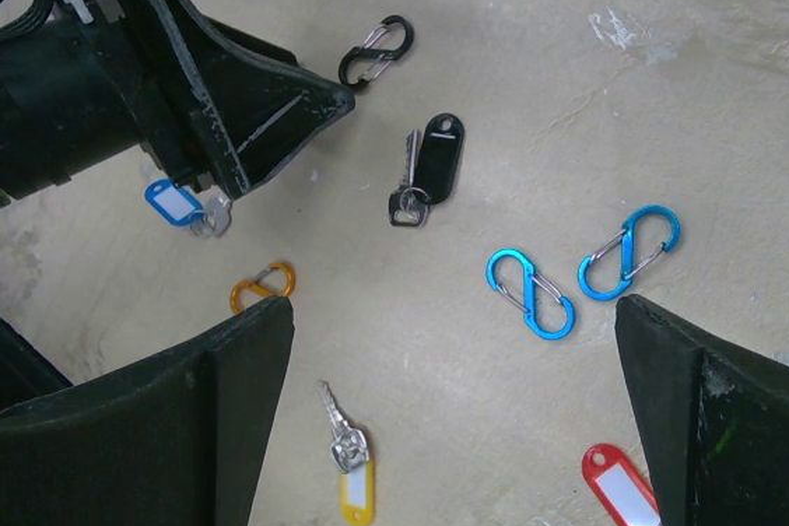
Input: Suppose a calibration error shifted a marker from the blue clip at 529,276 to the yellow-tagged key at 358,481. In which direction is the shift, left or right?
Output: left
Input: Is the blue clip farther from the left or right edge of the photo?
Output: left
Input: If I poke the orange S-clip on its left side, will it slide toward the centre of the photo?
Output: yes
